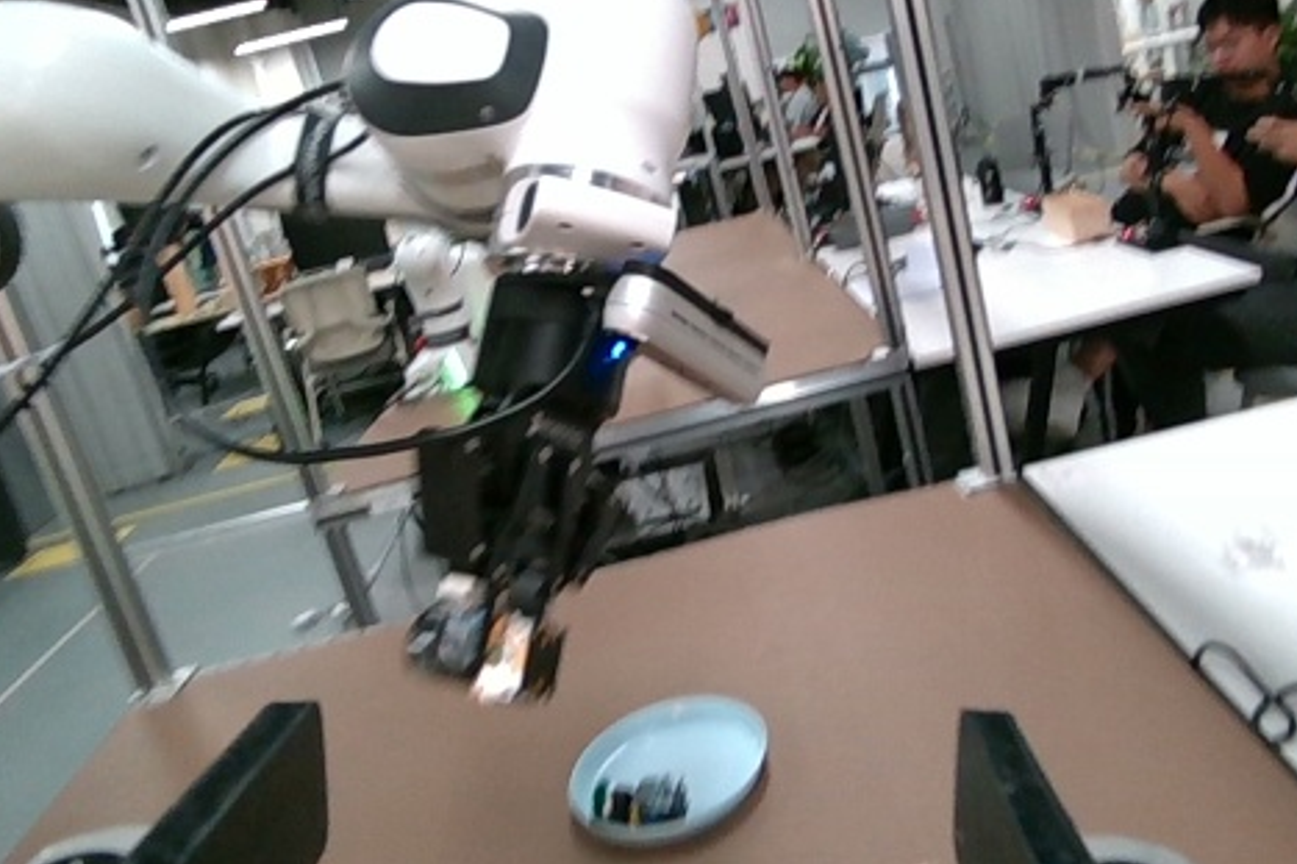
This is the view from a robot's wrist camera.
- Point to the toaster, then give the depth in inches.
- There isn't a toaster in this view.
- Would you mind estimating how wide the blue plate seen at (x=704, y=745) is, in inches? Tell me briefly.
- Side to side, the width of the blue plate seen at (x=704, y=745) is about 7.3 inches.
